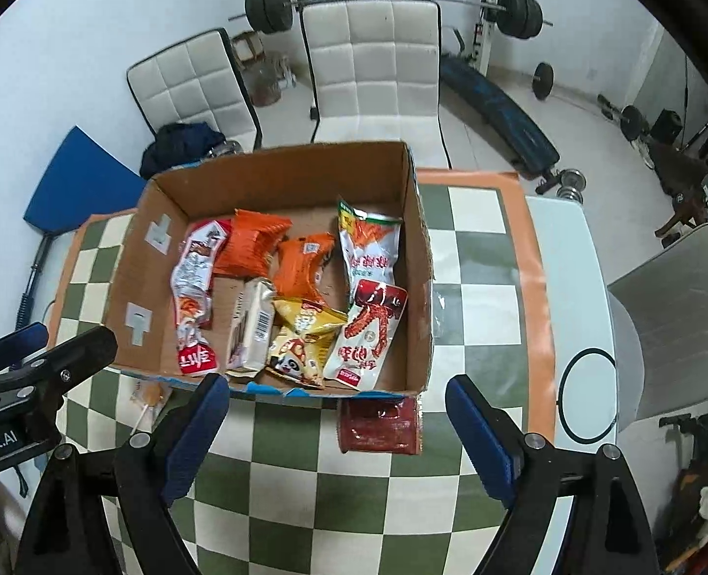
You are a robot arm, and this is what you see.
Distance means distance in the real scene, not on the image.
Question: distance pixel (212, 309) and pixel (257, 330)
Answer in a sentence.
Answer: A string stretched from pixel (212, 309) to pixel (257, 330) would measure 4.0 inches.

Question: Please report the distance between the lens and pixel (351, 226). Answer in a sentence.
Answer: Pixel (351, 226) appears at a camera distance of 13.7 inches.

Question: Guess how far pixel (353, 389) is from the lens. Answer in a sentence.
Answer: From the viewpoint of this photo, pixel (353, 389) is 12.1 inches away.

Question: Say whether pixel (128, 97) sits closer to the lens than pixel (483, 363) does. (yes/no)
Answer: No

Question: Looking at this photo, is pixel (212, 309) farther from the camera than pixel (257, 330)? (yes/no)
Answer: Yes

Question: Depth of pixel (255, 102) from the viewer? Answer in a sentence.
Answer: From the look of it, pixel (255, 102) is 63.4 inches from the camera.

